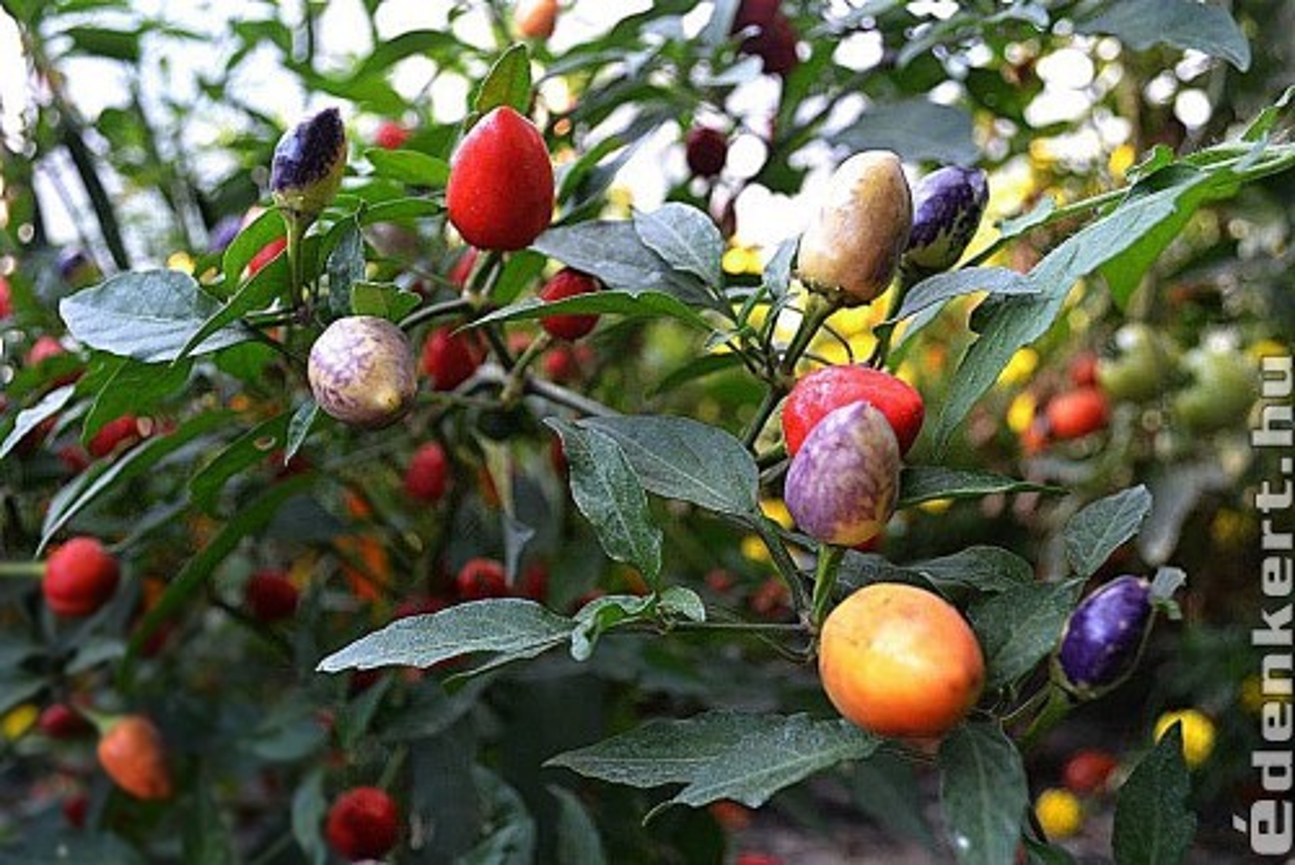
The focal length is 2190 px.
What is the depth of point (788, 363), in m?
0.357
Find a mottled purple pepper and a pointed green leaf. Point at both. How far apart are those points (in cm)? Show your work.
Mottled purple pepper: pixel (845, 477), depth ≈ 29.8 cm
Pointed green leaf: pixel (457, 635), depth ≈ 31.4 cm
Offset in the image plane ≈ 5.9 cm
Depth offset = 31.4 − 29.8 = 1.6 cm
Straight-line distance = √(offset in the image plane² + depth offset²) = √(5.9² + 1.6²) = 6.1 cm
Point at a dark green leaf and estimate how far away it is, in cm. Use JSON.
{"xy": [1058, 283], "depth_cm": 32.4}
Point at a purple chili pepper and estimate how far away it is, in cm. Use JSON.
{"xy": [1104, 635], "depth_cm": 31.8}
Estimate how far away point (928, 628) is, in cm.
28.8
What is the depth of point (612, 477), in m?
0.328
